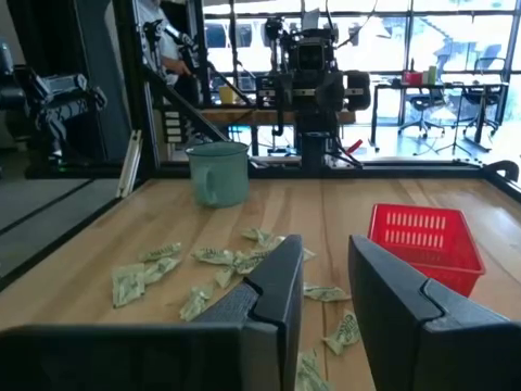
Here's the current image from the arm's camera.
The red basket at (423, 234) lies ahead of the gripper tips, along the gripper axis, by 12.8in.
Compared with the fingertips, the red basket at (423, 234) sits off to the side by 6.1in to the right.
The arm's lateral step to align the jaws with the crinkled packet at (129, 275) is 8.3in to the left.
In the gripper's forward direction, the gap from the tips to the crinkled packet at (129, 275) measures 10.1in.
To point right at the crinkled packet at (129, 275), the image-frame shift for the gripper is down.
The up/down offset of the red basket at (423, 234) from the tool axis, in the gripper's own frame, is 6.3in down.
